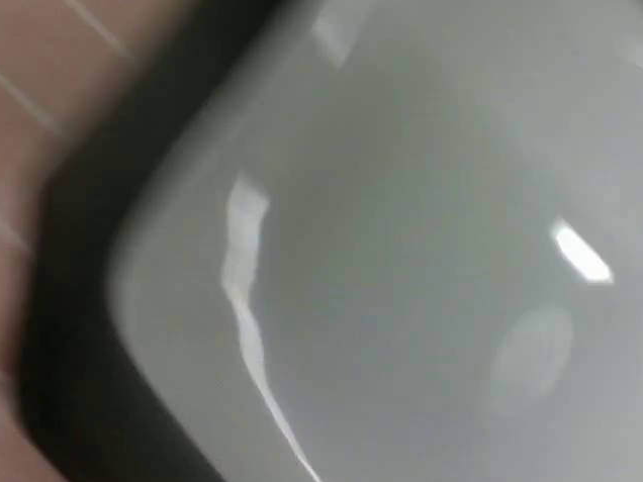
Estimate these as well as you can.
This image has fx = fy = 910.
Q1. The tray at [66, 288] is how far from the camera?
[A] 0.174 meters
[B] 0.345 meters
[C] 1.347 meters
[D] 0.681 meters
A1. [B] 0.345 meters

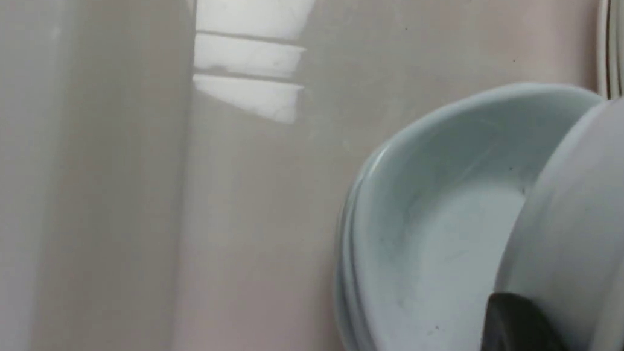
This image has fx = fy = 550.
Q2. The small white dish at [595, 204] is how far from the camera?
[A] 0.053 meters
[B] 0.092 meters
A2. [B] 0.092 meters

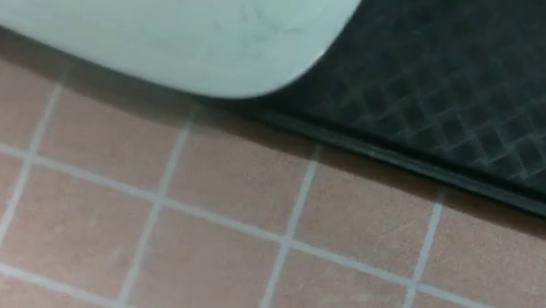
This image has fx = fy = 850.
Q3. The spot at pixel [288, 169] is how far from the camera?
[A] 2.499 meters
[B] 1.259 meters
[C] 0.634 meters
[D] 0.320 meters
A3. [D] 0.320 meters

